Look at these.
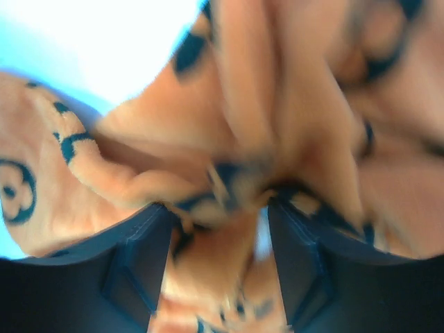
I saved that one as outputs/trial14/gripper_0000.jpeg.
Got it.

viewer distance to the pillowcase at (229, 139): 132 millimetres.
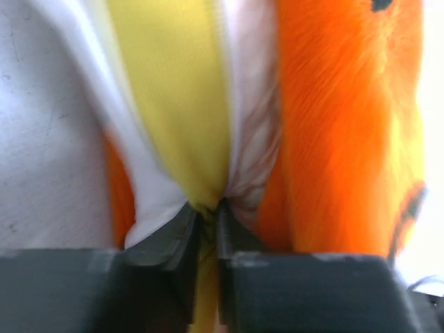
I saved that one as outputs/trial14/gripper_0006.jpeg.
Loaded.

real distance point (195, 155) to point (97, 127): 75 millimetres.
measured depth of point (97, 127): 161 millimetres.
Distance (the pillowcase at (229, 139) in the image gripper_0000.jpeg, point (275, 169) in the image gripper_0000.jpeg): 26 millimetres.
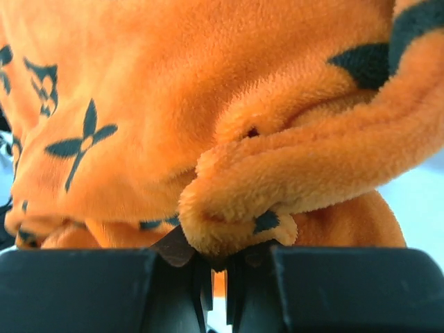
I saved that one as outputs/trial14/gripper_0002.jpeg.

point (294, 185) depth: 81 millimetres.
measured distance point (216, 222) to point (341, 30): 77 millimetres.
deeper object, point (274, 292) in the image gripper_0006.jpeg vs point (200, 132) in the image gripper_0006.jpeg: Point (200, 132) in the image gripper_0006.jpeg.
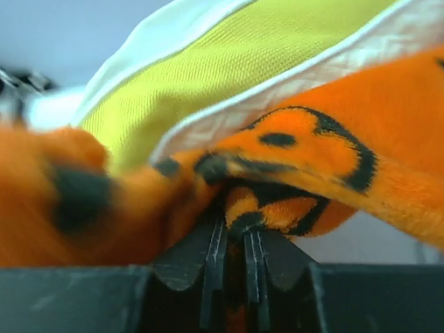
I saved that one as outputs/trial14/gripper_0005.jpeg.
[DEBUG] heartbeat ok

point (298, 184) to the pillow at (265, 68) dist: 91 millimetres.
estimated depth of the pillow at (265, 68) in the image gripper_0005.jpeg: 182 millimetres.
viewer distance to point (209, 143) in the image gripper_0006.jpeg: 126 millimetres.
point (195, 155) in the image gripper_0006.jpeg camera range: 125 millimetres.
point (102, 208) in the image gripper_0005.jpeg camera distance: 102 millimetres.
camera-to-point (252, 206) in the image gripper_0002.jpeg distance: 81 millimetres.
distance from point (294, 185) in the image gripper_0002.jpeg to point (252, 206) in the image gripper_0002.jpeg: 14 millimetres.
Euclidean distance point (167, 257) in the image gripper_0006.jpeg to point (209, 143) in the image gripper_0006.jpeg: 68 millimetres.
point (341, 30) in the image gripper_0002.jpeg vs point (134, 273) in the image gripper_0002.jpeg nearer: Point (134, 273) in the image gripper_0002.jpeg.
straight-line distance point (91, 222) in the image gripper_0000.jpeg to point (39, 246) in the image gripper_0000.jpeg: 51 millimetres.
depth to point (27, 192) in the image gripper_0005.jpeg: 94 millimetres.
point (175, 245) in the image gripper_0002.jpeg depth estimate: 82 millimetres.
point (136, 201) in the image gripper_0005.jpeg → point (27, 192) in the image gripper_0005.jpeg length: 29 millimetres.
